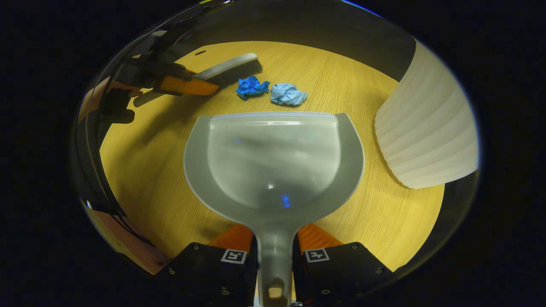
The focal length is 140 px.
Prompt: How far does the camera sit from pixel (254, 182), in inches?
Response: 6.5 in.

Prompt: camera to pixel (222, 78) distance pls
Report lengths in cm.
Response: 23.8 cm.

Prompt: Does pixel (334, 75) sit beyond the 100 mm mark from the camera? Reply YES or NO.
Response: YES.

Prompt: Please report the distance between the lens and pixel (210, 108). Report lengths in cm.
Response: 22.0 cm.

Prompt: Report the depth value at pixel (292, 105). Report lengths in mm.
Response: 212 mm.

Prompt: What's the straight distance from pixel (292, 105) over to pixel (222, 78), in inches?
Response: 7.0 in.

